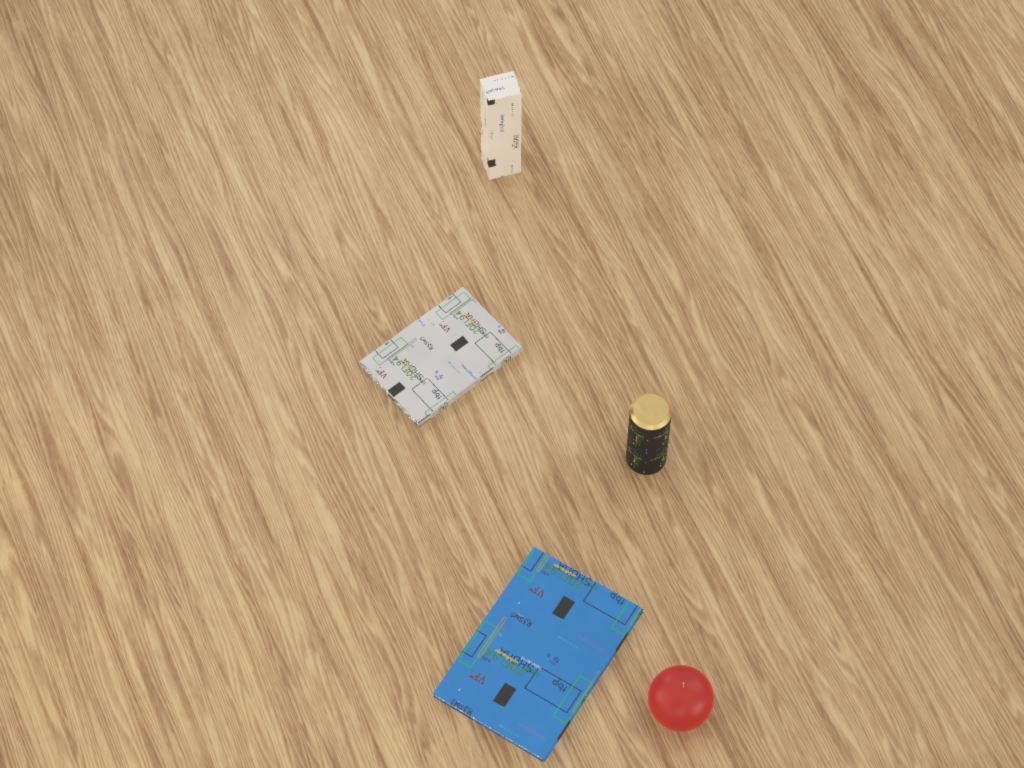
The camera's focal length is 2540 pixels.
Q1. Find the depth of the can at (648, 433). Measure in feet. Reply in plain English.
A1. The camera sees the can at (648, 433) at a depth of 10.5 feet.

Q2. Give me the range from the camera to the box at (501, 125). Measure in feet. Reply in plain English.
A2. Seen from the camera, the box at (501, 125) lies at a depth of 11.2 feet.

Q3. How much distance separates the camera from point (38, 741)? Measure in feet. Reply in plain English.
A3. Point (38, 741) lies at roughly 10.2 feet from the camera.

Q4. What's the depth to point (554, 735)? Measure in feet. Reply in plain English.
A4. Point (554, 735) has a depth from the camera of 10.2 feet.

